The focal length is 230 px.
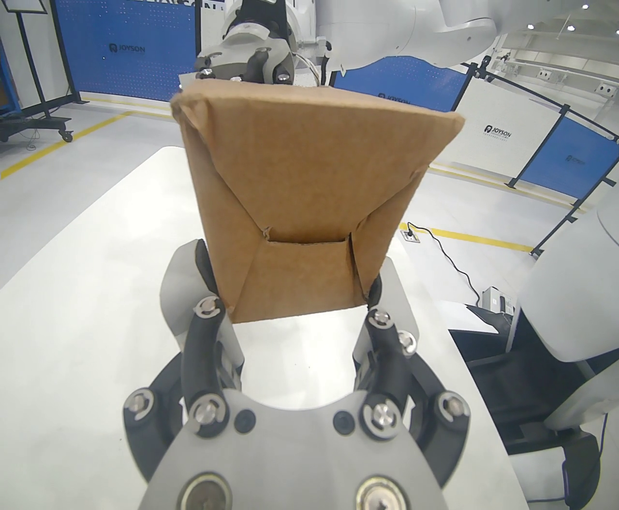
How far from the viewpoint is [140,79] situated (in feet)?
7.965

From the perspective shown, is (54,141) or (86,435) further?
(54,141)

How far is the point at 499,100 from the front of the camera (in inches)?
100.15

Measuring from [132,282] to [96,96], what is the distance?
366.7 cm

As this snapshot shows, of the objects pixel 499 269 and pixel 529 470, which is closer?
pixel 529 470

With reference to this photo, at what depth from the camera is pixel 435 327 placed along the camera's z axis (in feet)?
1.157

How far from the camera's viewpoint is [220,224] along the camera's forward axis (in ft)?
0.270

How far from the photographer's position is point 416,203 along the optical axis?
2189mm

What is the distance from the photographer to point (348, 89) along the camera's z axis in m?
2.552

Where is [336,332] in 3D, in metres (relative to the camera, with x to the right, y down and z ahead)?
(0.054, 0.099, 0.310)

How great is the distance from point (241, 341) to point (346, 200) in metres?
0.238

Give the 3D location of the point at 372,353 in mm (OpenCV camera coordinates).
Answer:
(28, 34, 82)

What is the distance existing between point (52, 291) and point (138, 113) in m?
3.224

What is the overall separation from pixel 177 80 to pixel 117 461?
10.931 ft

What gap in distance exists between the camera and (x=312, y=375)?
0.858ft

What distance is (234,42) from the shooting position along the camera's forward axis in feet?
0.577

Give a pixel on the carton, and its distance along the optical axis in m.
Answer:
[300,184], 0.077 m
